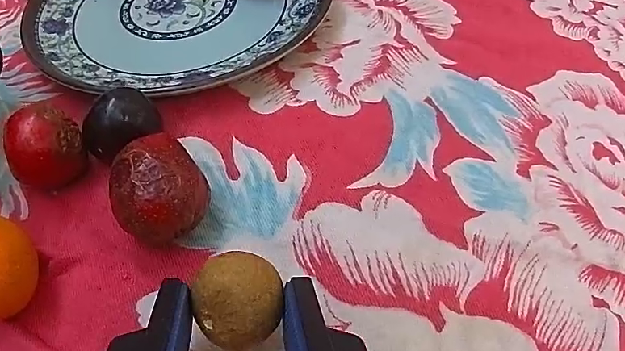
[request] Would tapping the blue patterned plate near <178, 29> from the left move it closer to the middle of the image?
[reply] yes
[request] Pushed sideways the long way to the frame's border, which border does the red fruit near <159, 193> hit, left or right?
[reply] right
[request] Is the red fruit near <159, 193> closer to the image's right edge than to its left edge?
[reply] no
